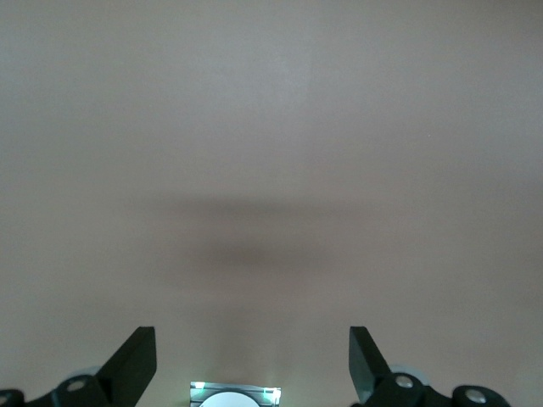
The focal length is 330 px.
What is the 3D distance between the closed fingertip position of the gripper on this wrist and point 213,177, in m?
0.459

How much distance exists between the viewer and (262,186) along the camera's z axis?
1.974 ft

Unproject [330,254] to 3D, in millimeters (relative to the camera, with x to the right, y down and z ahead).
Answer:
(109, 92, 635)

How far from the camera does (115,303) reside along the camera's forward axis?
653 millimetres

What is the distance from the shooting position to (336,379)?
703 mm

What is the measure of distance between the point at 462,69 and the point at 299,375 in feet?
2.191

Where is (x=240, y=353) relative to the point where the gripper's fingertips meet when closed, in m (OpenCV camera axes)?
(-0.060, 0.243, 0.520)

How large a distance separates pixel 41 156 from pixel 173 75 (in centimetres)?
28.1

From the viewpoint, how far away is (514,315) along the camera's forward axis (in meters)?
0.672

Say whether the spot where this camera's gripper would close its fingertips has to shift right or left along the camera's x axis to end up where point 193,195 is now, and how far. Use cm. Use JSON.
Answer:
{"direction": "left", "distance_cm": 13.9}

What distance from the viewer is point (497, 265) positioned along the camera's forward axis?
64.5cm

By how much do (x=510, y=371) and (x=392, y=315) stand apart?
0.302 metres

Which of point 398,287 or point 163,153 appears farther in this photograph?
point 398,287

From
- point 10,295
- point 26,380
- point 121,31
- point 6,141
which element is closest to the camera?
point 121,31

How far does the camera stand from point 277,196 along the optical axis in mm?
606

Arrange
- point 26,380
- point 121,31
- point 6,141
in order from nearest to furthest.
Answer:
1. point 121,31
2. point 6,141
3. point 26,380

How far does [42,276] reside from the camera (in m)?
0.638

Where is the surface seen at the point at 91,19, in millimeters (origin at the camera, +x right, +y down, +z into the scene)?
(-299, -308, 532)

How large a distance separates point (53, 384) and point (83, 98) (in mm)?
599

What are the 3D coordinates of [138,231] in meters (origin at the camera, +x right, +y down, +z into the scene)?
(-0.256, 0.045, 0.619)

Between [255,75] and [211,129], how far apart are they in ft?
0.391

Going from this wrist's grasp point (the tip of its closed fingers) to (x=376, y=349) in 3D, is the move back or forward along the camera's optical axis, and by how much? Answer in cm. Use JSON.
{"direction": "back", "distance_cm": 3.9}

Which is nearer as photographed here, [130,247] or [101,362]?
[130,247]

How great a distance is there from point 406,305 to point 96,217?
0.630m

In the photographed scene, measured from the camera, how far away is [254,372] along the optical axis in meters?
0.696

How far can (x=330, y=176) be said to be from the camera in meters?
0.600

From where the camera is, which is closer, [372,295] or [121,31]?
[121,31]
